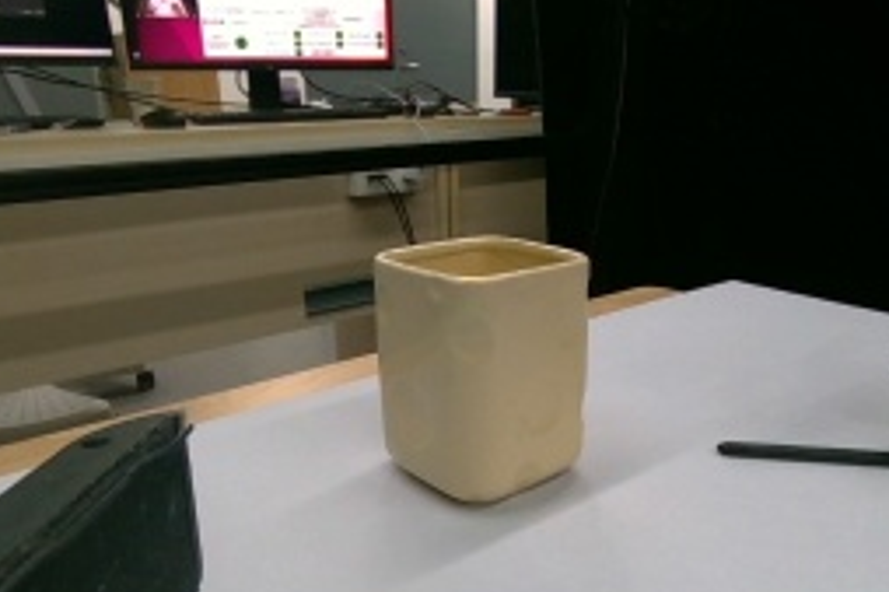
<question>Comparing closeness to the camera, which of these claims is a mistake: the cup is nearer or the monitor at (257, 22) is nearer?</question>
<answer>The monitor is nearer</answer>
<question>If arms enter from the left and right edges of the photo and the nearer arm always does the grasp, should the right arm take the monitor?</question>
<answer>No</answer>
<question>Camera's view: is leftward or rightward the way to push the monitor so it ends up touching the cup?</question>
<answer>Rightward</answer>
